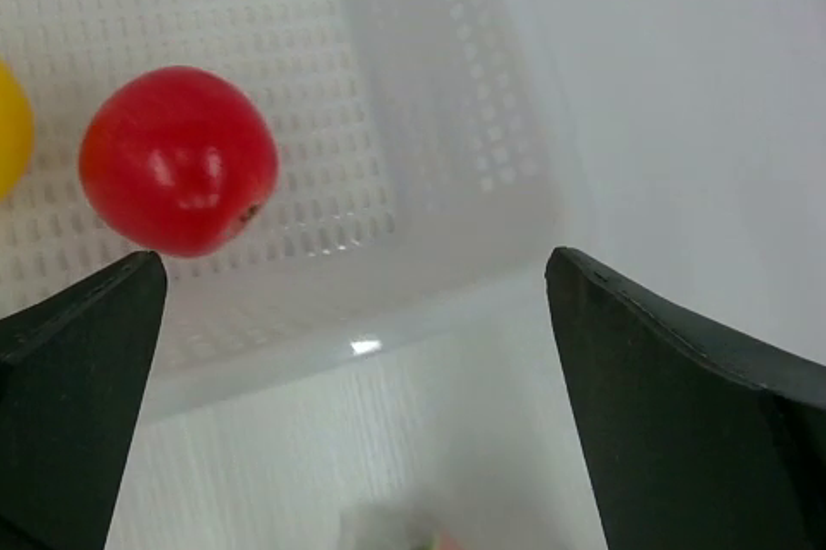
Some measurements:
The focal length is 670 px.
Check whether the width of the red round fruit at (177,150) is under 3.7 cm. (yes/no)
no
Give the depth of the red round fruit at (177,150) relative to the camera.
24.7 cm
